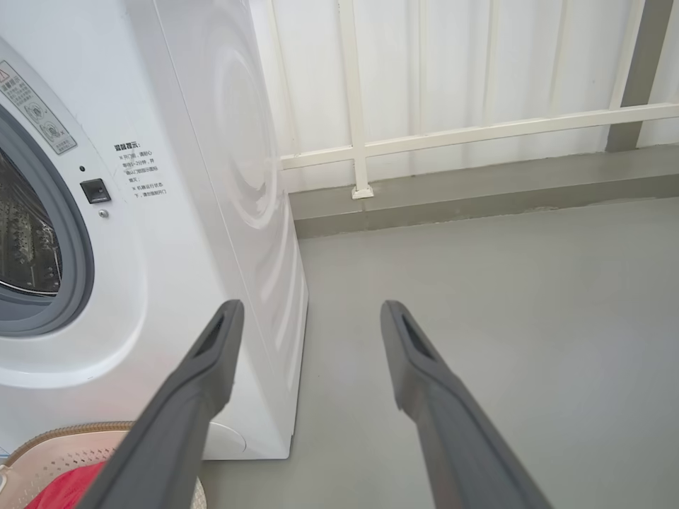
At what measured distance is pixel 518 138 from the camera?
48.11 inches

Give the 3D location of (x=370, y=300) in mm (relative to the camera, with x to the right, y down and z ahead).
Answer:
(73, 109, 850)

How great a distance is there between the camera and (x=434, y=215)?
111.0cm

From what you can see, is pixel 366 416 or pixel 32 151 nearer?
pixel 32 151

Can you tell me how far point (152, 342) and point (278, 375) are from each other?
200mm

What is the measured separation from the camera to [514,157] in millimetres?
1256

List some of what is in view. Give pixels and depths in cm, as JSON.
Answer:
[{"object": "white railing", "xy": [484, 131], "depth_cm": 112.0}]

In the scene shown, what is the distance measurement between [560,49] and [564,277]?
69.0 cm

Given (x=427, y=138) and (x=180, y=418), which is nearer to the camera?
(x=180, y=418)

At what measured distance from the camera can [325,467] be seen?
0.54m

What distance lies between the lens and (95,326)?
0.40m

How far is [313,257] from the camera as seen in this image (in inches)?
40.79

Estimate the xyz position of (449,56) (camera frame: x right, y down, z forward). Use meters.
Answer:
(0.322, -0.584, 1.044)

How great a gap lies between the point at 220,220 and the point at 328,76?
852mm

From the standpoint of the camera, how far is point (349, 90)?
1.02 meters

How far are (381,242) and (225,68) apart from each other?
0.73 m

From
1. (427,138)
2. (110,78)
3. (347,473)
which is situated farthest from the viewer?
(427,138)

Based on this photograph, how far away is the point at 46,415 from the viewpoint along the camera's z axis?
475 millimetres
